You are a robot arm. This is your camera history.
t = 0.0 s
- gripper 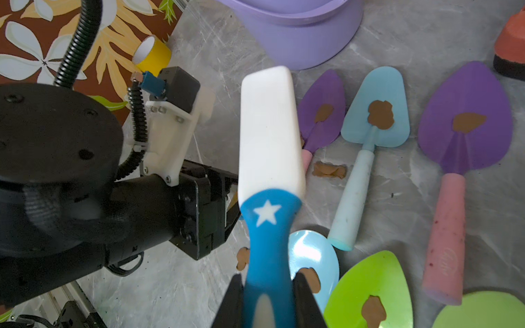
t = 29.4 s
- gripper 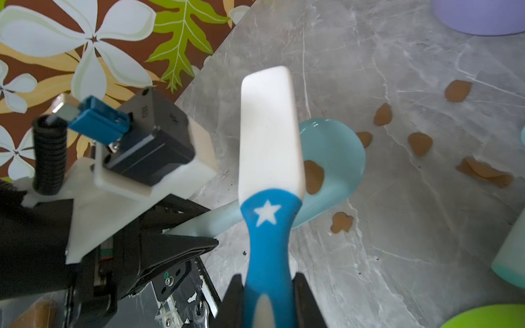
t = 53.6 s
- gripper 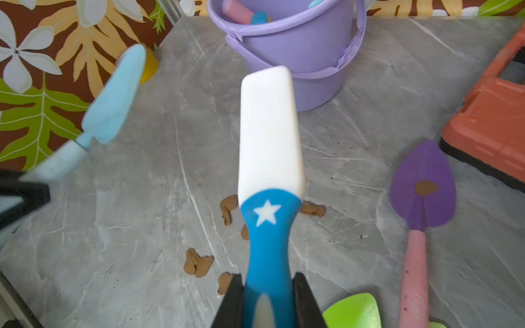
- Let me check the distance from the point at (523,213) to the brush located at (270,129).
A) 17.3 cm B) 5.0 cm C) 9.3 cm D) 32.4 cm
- D
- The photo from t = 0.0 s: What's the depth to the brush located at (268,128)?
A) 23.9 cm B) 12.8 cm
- B
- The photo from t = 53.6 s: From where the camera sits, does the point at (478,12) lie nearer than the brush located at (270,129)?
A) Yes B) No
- B
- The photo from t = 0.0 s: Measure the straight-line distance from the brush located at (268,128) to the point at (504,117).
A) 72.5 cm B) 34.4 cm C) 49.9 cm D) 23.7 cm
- D
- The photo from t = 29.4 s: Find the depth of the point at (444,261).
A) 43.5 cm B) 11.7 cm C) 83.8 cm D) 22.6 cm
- D
